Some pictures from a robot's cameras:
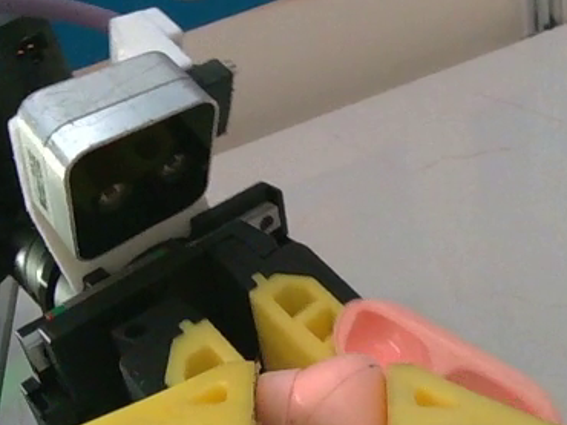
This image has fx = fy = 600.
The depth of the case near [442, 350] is 13.7 cm.
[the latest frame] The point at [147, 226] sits 16.7 cm from the camera.
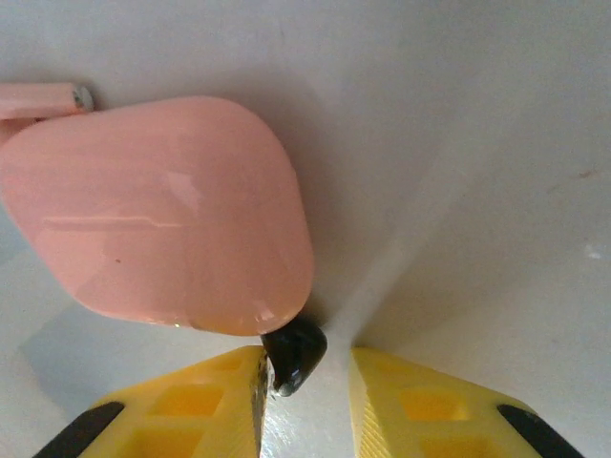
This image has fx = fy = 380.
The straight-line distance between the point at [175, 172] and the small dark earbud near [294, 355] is 4.7 cm.
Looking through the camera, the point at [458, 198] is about 6.0 cm away.
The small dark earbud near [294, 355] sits 7.9 cm from the camera.
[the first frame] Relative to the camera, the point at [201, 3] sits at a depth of 67.7 cm.
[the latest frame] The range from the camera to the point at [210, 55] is 6.1 cm.
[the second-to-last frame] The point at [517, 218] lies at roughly 47.5 cm from the camera.
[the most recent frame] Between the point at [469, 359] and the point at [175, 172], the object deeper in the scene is the point at [469, 359].
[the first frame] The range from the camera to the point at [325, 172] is 60.8 cm.
